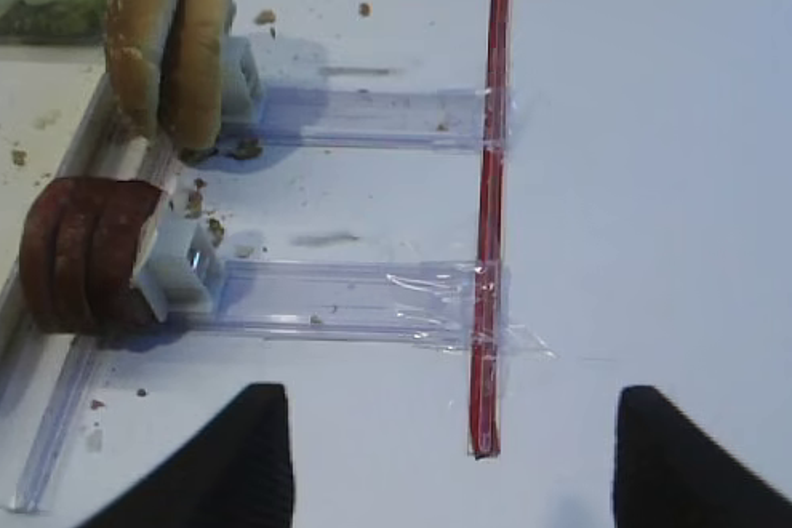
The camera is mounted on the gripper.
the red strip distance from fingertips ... 8 inches
